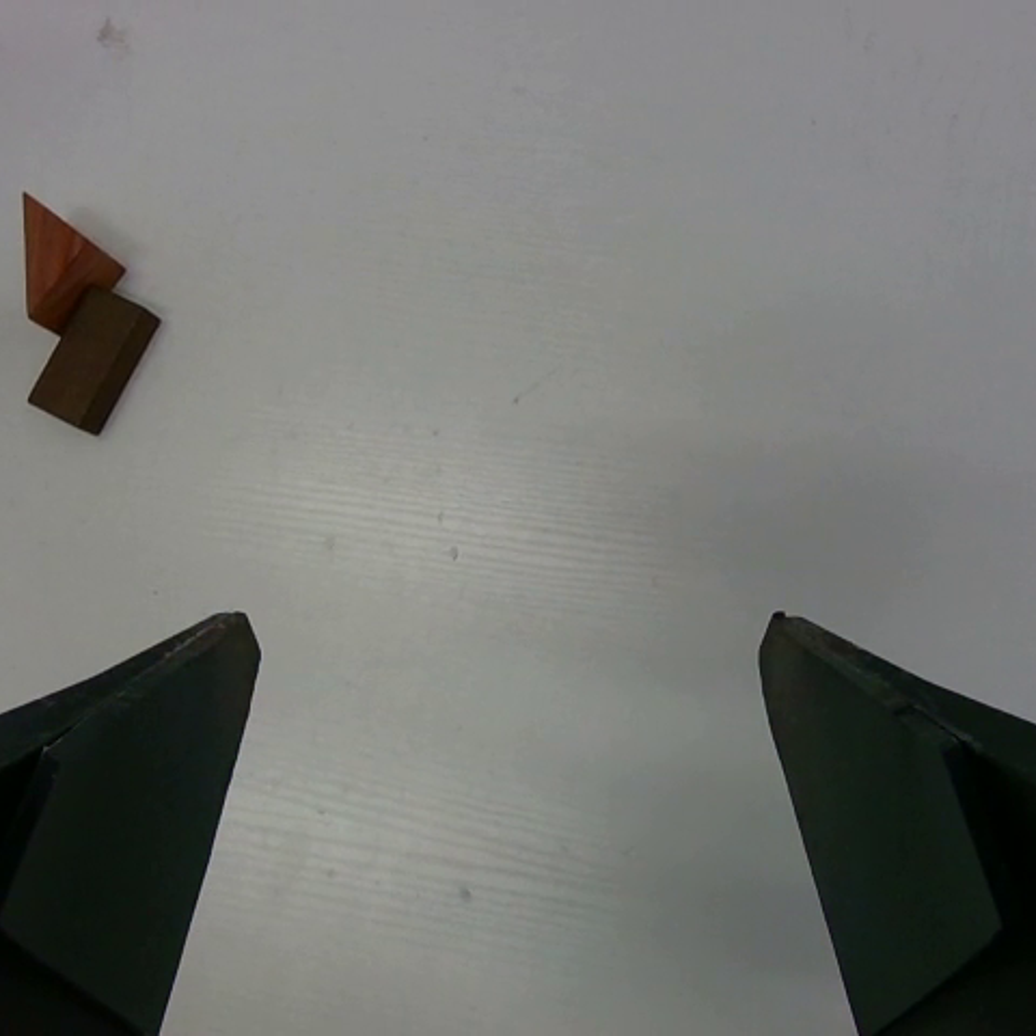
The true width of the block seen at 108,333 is 3.3 centimetres.
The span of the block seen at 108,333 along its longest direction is 5.7 centimetres.
